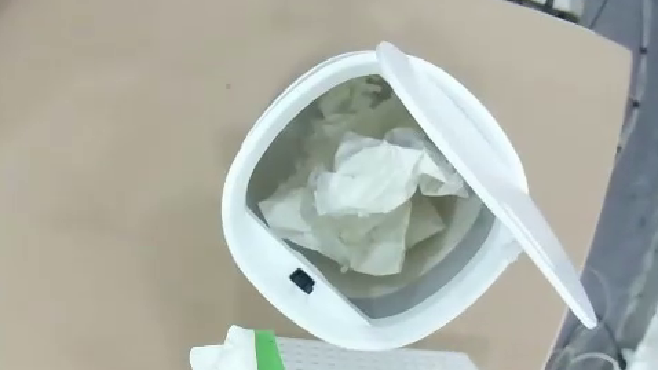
[request] After a top-bottom mirror of this image, would the lid sit in the left or right half?
[reply] right
[request] After a vertical flip (top swapped with bottom), which half of the image would the lid be in, right or left?
[reply] right
